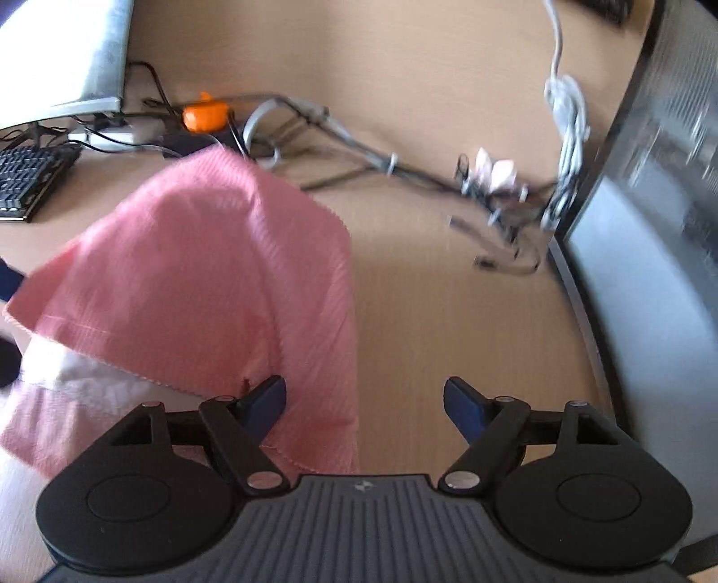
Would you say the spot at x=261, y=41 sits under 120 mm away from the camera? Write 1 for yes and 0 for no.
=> 0
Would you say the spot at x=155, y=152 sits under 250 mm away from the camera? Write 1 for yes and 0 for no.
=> 0
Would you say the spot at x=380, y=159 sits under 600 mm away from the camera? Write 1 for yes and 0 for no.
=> 1
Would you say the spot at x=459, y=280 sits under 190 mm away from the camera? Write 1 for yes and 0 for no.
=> 0
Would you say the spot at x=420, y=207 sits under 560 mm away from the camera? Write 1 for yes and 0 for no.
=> 1
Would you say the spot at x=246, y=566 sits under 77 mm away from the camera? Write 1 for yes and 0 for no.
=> 1
